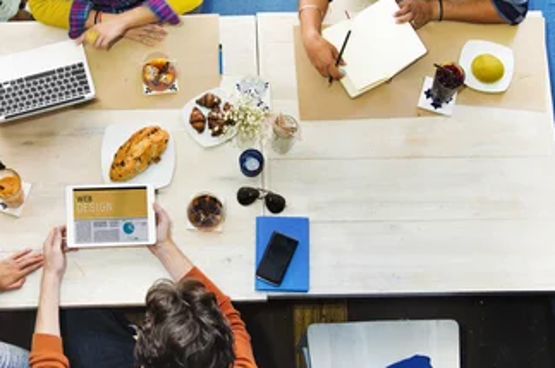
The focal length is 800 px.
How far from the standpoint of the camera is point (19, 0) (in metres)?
2.48

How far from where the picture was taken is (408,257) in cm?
206

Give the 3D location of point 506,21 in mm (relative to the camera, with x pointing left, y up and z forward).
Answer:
(-621, 445, 2243)

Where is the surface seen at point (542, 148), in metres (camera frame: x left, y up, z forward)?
(-0.68, 0.09, 2.15)

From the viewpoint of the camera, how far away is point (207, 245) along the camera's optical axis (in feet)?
6.63

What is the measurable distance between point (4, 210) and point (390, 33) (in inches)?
44.1

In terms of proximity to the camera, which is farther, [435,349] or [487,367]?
[487,367]

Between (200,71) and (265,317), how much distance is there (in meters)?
0.95

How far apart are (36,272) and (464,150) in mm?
1143

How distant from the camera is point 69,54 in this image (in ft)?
7.03

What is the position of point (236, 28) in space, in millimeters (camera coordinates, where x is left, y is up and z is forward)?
(115, 431, 2209)

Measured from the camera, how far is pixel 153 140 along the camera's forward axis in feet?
6.75

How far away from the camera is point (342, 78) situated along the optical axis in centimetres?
216

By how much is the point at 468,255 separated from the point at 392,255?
0.19 m

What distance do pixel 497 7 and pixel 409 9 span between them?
0.24m

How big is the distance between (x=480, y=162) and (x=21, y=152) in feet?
3.93

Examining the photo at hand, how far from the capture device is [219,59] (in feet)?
7.14

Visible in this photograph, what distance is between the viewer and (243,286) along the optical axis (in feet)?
6.56

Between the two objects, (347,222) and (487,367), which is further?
(487,367)

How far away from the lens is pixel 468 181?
212 cm

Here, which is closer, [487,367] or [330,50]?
[330,50]
